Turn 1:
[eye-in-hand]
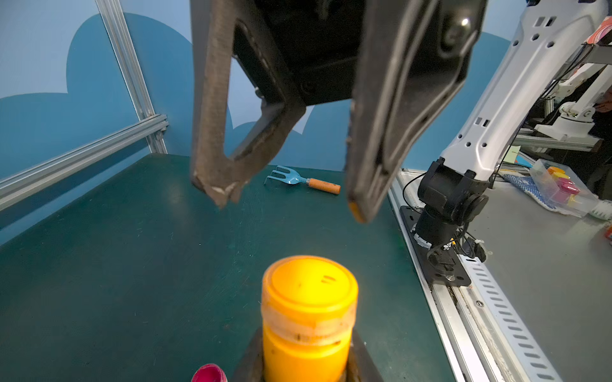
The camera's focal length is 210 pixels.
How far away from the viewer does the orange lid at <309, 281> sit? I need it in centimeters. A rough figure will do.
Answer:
7 centimeters
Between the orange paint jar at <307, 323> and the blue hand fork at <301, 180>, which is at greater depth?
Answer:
the blue hand fork
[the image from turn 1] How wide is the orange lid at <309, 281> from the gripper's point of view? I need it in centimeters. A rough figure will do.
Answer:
3 centimeters
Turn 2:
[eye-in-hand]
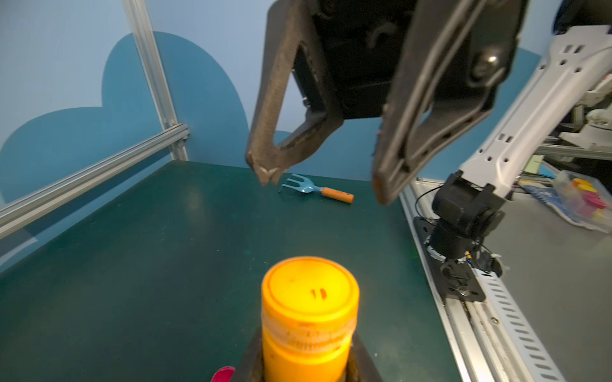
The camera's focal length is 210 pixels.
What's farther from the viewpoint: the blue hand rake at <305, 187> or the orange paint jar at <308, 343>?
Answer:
the blue hand rake
